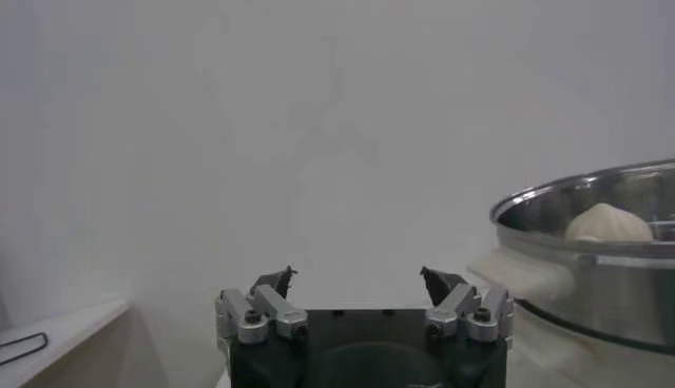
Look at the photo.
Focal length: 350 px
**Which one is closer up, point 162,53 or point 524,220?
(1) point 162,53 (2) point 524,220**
2

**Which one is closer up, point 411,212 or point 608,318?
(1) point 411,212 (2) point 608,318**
2

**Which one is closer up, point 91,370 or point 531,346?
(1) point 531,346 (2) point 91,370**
1

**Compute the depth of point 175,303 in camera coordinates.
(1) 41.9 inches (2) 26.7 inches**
2

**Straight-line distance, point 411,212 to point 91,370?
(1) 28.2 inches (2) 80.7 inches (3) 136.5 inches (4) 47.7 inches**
1

